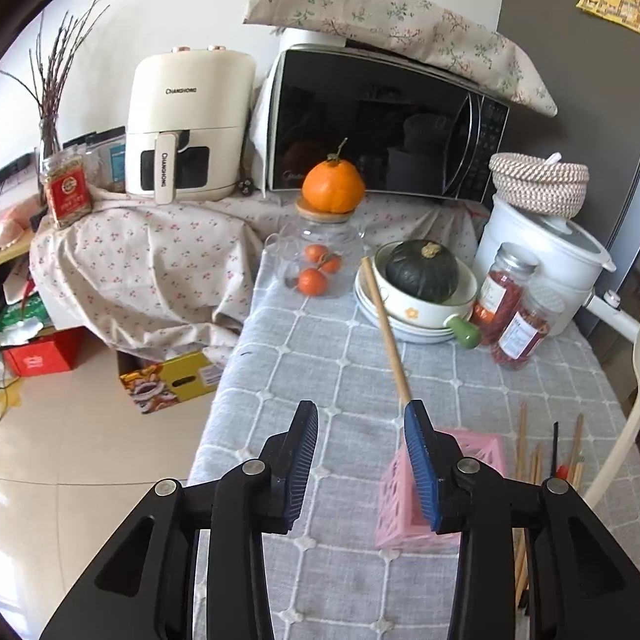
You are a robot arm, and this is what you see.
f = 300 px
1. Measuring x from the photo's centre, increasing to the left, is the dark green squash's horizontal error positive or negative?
negative
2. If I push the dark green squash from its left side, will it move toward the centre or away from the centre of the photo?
away from the centre
